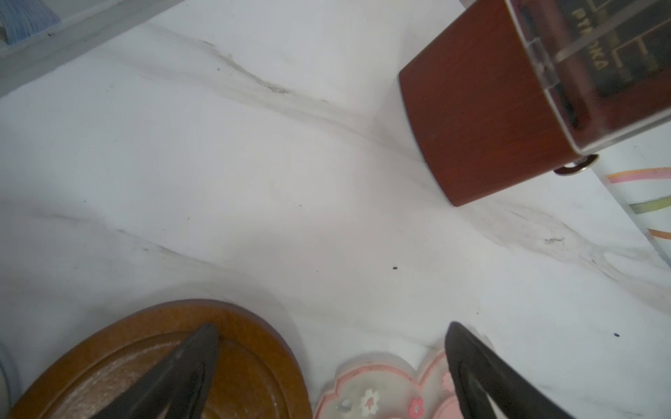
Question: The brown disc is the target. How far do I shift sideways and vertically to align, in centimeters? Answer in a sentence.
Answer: Correction is 3.1 centimeters to the left and 2.2 centimeters down.

